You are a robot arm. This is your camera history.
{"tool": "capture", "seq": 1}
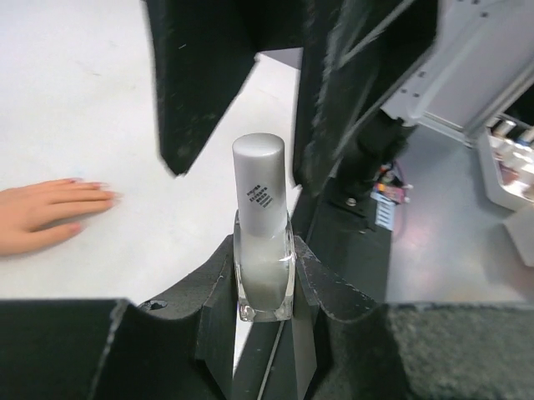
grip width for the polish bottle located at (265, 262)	21 mm
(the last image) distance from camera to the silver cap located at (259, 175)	98 mm
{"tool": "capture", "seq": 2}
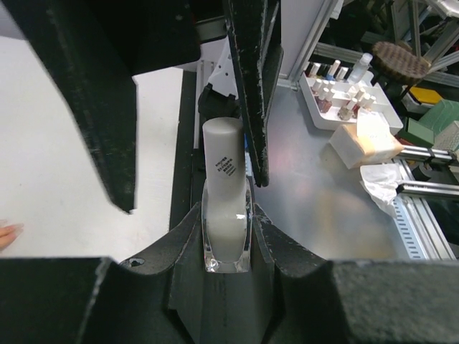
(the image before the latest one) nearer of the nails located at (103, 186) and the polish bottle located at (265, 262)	the polish bottle
